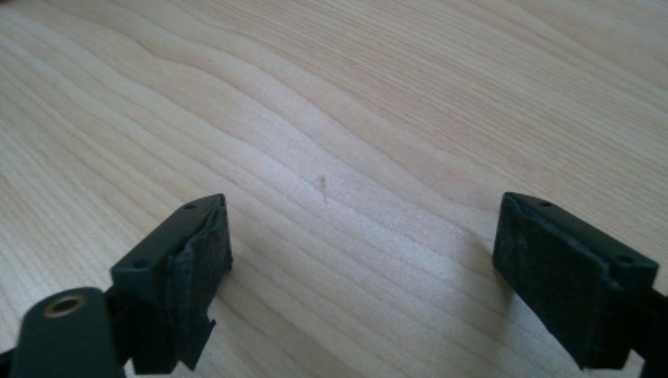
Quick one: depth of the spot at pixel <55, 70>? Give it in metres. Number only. 0.140
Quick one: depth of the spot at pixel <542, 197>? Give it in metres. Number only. 0.115
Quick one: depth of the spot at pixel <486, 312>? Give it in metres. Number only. 0.097
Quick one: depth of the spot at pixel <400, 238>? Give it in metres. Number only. 0.108
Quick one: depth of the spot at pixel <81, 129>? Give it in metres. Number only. 0.125
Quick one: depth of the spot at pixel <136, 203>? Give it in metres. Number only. 0.111
